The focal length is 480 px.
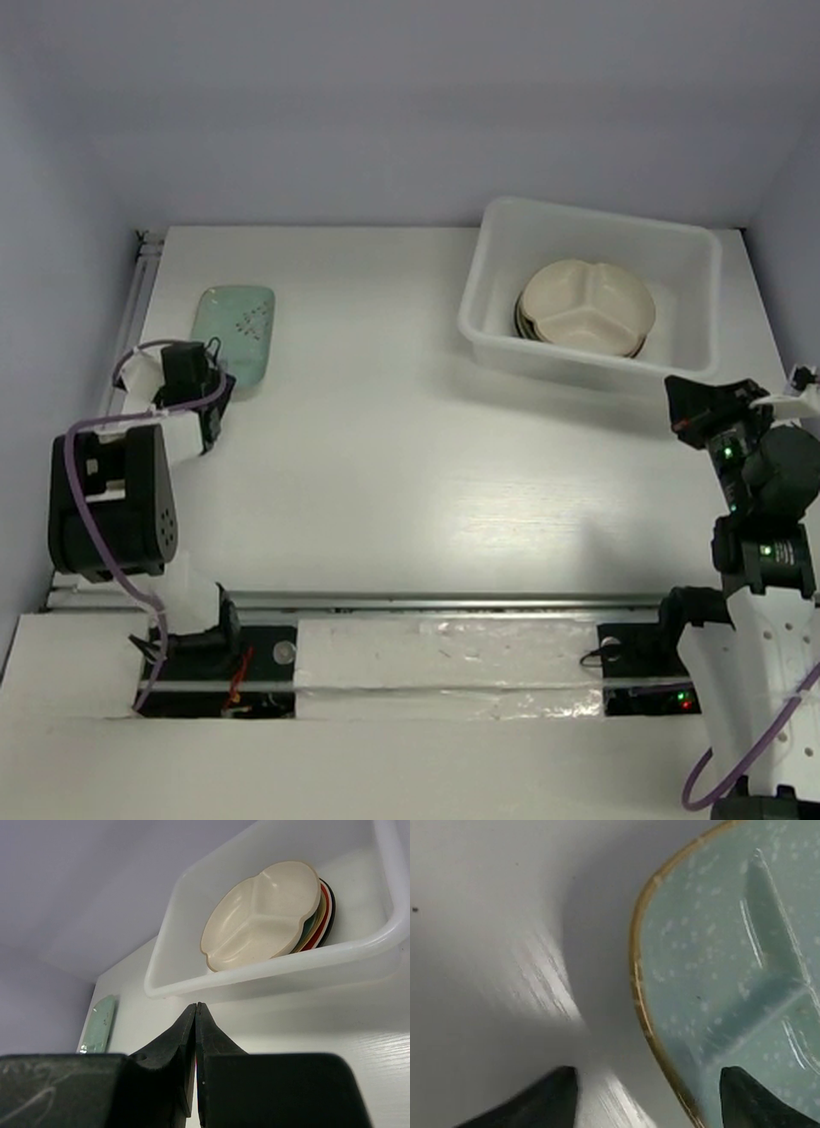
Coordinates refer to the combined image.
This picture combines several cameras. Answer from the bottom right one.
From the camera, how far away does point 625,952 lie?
0.15 metres

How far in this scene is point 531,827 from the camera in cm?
13.4

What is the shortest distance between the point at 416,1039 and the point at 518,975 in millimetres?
31

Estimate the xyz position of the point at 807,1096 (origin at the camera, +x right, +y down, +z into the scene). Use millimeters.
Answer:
(78, 49, 182)

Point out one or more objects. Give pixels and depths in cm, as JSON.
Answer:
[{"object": "mint rectangular plate", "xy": [819, 967], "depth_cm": 17.8}]

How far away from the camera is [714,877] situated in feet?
0.47

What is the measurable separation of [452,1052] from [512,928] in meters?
0.04

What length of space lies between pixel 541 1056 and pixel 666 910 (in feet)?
0.18

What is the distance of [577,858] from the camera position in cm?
14.0

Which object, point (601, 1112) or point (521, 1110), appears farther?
point (601, 1112)

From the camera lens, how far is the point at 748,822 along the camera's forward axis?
5.85 inches

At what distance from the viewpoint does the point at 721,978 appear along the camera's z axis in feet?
0.51

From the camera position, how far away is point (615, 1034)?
0.15m

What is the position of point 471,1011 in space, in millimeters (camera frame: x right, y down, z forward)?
(-38, 10, 131)

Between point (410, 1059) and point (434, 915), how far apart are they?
0.04m

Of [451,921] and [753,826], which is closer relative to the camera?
[451,921]

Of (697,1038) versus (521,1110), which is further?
(697,1038)

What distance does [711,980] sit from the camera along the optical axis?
15.3 centimetres
